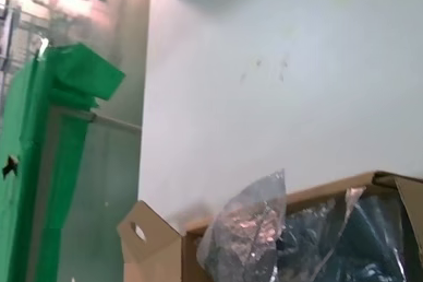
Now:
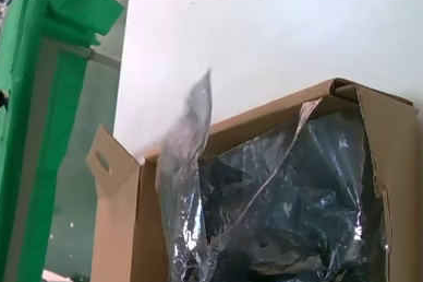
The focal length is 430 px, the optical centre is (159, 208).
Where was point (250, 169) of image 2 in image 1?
[290, 240]
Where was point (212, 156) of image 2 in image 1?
hidden
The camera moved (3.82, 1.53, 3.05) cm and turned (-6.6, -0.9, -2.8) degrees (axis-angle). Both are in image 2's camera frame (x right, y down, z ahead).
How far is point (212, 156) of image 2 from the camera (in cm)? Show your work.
Match in image 1: hidden, so can't triangulate
Depth by eye ≈ 31.5 cm
